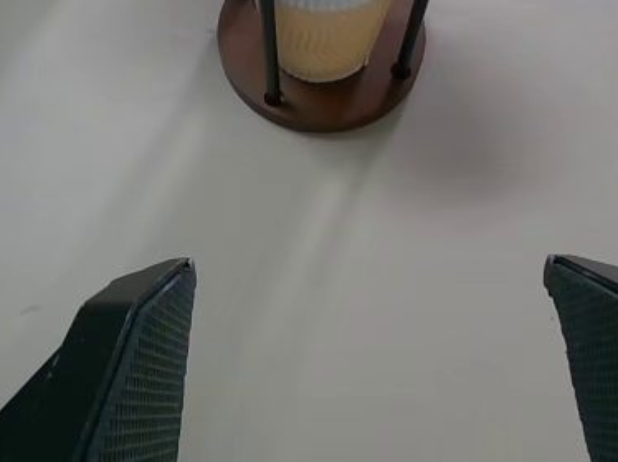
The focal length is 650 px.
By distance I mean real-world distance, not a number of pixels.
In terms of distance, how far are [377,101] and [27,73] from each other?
181mm

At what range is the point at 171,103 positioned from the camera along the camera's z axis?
1.080ft

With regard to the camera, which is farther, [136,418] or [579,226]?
[579,226]

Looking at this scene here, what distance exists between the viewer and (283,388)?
29.3 cm

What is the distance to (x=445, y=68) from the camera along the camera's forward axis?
339mm

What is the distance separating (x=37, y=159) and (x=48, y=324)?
0.082 meters

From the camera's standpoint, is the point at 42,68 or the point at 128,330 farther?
the point at 42,68

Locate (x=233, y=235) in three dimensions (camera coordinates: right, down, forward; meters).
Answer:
(-0.036, 0.002, 0.312)

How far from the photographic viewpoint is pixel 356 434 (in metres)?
0.287

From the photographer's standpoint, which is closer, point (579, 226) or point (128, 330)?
point (128, 330)

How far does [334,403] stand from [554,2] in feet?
0.806

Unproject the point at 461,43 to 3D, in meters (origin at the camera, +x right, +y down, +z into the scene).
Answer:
(0.081, -0.100, 0.344)

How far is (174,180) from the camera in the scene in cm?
31.8

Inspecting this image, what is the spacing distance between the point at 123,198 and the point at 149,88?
0.199 feet

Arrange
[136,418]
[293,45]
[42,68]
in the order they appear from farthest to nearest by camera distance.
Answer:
1. [42,68]
2. [293,45]
3. [136,418]

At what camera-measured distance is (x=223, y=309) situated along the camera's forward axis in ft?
0.990

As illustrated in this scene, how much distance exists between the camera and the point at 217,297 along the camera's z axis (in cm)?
30.3

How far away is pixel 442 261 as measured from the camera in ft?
1.022

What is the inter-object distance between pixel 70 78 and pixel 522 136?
233mm

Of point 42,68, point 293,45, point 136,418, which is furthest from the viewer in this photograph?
point 42,68

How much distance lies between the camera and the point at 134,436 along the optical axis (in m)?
0.072

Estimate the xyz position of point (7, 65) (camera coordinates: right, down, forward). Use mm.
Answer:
(-157, -86, 332)

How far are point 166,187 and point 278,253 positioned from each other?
64 millimetres
